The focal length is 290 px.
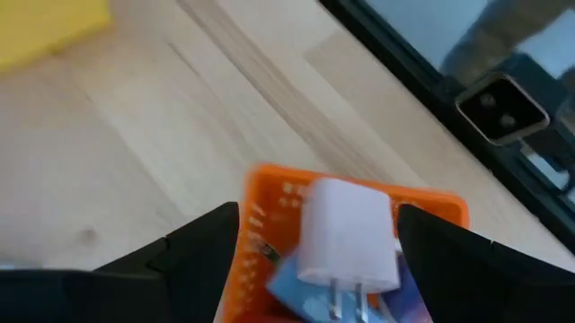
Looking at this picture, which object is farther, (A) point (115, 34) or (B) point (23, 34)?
(A) point (115, 34)

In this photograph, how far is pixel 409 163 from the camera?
0.216m

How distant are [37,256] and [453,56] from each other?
13.30 inches

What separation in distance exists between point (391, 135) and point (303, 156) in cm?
7.0

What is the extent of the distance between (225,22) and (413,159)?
0.182 m

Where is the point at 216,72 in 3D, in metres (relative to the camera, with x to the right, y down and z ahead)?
(-0.056, -0.070, 0.219)

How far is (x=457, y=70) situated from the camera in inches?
9.59

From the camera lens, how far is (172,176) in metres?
0.196

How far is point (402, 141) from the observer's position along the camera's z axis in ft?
0.722

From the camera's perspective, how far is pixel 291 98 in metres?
0.220

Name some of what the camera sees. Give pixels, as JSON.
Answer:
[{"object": "white plug adapter", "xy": [346, 235]}]

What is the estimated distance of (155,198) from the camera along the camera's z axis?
0.191 metres

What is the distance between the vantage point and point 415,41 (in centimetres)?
24.6

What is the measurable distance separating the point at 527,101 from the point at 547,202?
0.090m

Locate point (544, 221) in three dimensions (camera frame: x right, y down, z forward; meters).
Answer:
(0.192, 0.043, 0.217)

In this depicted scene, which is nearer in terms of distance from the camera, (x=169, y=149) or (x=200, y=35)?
(x=169, y=149)

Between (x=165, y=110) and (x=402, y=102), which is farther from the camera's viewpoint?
(x=402, y=102)

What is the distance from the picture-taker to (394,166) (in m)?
0.214
